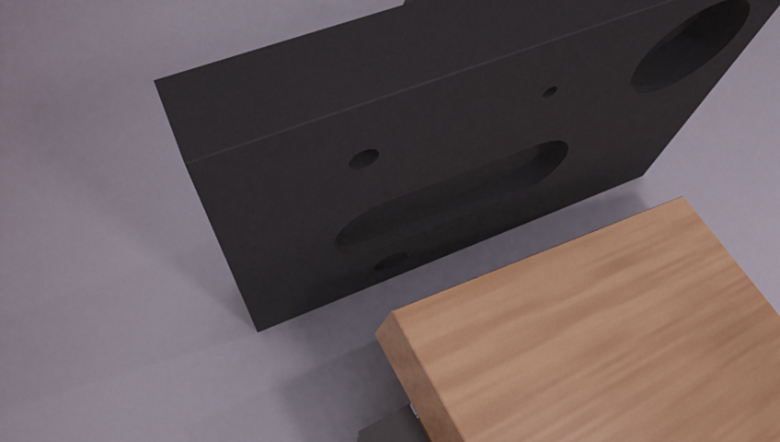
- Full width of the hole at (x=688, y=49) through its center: 4.7cm
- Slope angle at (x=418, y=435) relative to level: 0°
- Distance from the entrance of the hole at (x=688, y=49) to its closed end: 1.7cm
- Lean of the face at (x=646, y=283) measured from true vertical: 73°
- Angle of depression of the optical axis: 64°
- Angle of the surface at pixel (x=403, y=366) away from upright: 17°
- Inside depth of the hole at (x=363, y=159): 0.5cm
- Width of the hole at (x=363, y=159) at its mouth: 1.0cm
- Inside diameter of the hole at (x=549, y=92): 0.6cm
